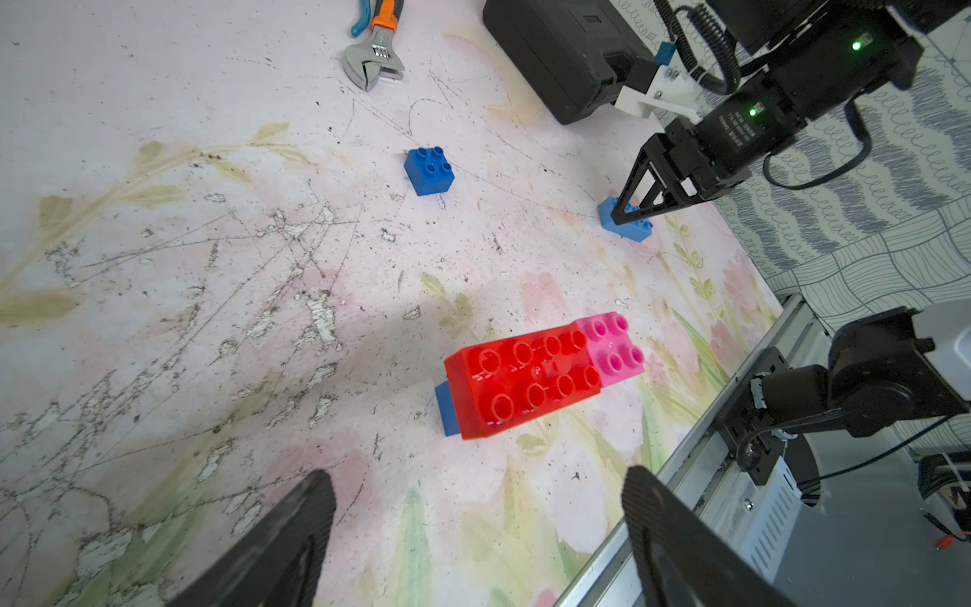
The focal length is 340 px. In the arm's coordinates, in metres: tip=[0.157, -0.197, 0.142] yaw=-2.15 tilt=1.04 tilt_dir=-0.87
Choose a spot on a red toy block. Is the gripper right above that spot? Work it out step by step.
Red toy block: at (517, 378)
Where the gripper would land: (380, 491)
Offset right in the image ≈ 0.027 m
Offset up in the image ≈ 0.038 m
Image right, in the arm's axes = (cos(yaw), sin(yaw)) = (cos(-2.15), sin(-2.15)) = (-0.547, -0.837)
Image up, in the arm's axes = (-sin(yaw), cos(yaw)) = (0.837, -0.547)
Move = offset right * image right + offset up * image up = 0.027 * (-0.547, -0.837) + 0.038 * (0.837, -0.547) = (0.017, -0.043) m
Goal = tip + move = (0.157, -0.197) + (0.017, -0.043) = (0.174, -0.240) m
Distance to move = sqrt(0.017^2 + (-0.043)^2) = 0.046 m
Lined up (within 0.02 m)? 0.046 >= 0.02, so no
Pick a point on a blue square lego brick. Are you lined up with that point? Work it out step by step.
Blue square lego brick: at (426, 165)
Where the gripper would land: (380, 491)
Offset right in the image ≈ 0.001 m
Offset up in the image ≈ 0.224 m
Image right, in the arm's axes = (cos(yaw), sin(yaw)) = (cos(-2.15), sin(-2.15)) = (-0.547, -0.837)
Image up, in the arm's axes = (-sin(yaw), cos(yaw)) = (0.837, -0.547)
Move = offset right * image right + offset up * image up = 0.001 * (-0.547, -0.837) + 0.224 * (0.837, -0.547) = (0.187, -0.123) m
Goal = tip + move = (0.157, -0.197) + (0.187, -0.123) = (0.344, -0.320) m
Distance to move = sqrt(0.187^2 + (-0.123)^2) = 0.224 m
Lined up (within 0.02 m)? 0.224 >= 0.02, so no
